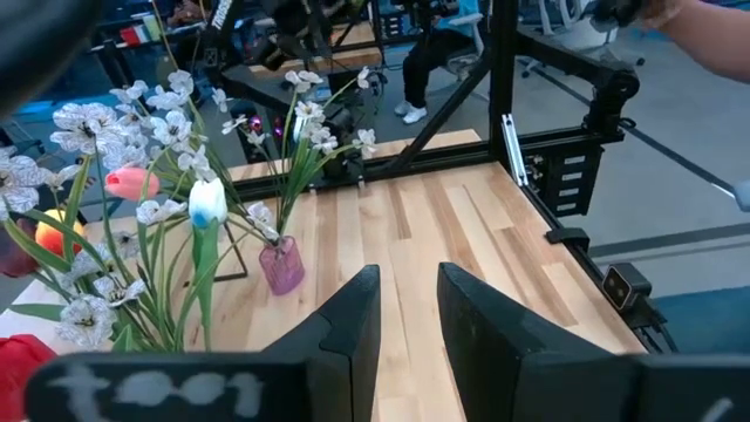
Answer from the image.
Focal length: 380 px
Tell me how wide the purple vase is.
2.3 in.
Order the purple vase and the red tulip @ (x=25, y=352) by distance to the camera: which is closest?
The red tulip.
